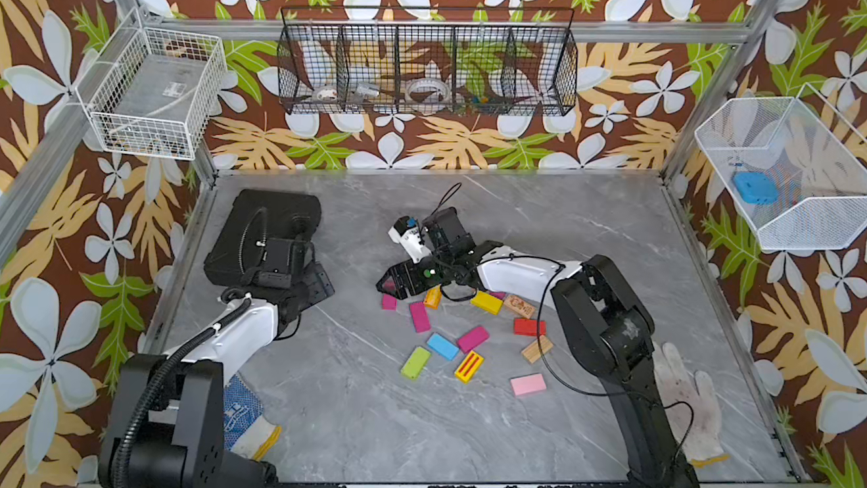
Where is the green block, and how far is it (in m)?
(411, 368), 0.902 m
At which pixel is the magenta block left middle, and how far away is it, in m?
(419, 313), 0.982 m
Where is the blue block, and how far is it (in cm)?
(446, 348), 92.2 cm
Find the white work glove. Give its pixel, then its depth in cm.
(682, 390), 88.1 cm
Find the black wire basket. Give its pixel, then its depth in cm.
(373, 61), 99.0 cm
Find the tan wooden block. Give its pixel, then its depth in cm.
(532, 352), 92.1 cm
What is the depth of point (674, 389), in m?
0.881
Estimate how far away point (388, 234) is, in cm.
95.1
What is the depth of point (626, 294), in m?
0.607
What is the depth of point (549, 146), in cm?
120.9
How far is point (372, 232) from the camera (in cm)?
112.0
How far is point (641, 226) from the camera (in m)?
1.131
